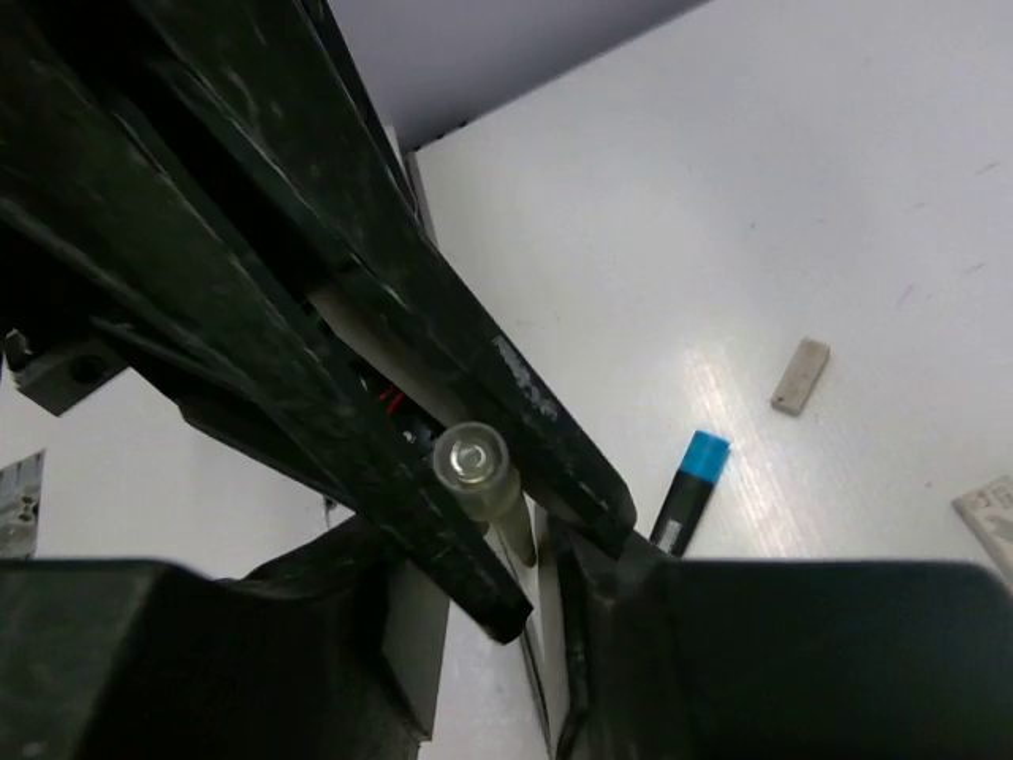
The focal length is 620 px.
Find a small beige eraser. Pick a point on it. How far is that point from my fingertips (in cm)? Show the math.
Where the fingertips would meet: at (495, 455), depth ~ 14.9 cm
Small beige eraser: at (803, 376), depth ~ 43.5 cm
Ahead = object depth - fingertip depth = 43.5 - 14.9 = 28.6 cm
Right of the fingertips ~ 20.5 cm
Down from the fingertips ~ -1.9 cm
Total distance = sqrt(ahead**2 + right**2 + down**2) = sqrt(28.6**2 + 20.5**2 + (-1.9)**2) = 35.2 cm
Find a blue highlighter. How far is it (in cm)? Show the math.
Pixel: (689, 493)
Edges: (671, 485), (707, 501)
Apparent size = sqrt((707 - 671)**2 + (501 - 485)**2) = 39 px
Real size ~ 2.6 cm
Distance from the camera = focal length * real size / apparent size = 620 * 2.6 / 39 = 41.3 cm
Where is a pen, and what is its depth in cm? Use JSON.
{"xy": [477, 463], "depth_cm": 8.1}
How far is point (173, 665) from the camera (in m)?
0.04
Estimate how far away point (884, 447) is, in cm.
40.9
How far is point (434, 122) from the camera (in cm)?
70.5
